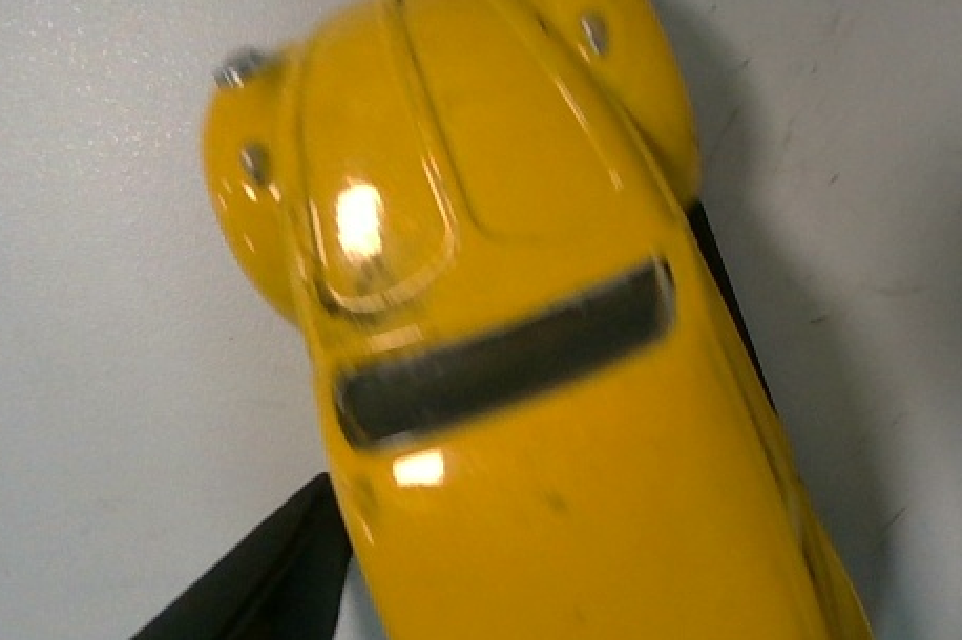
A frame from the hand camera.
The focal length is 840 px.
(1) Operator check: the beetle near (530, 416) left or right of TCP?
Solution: left
